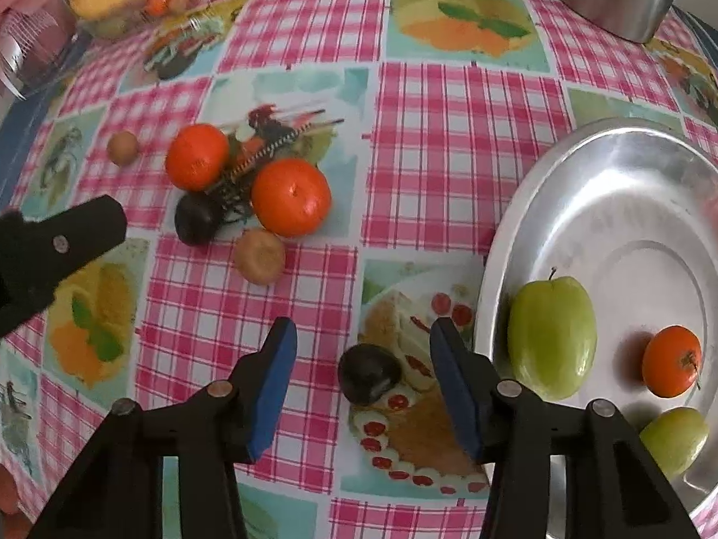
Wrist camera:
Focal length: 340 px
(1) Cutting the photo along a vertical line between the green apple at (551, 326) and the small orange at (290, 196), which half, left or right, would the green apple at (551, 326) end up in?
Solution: Right.
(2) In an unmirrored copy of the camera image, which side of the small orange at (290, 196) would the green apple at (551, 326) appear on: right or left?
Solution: Right.
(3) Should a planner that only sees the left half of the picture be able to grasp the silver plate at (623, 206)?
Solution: No.
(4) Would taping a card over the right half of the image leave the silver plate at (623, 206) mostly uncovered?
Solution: No.
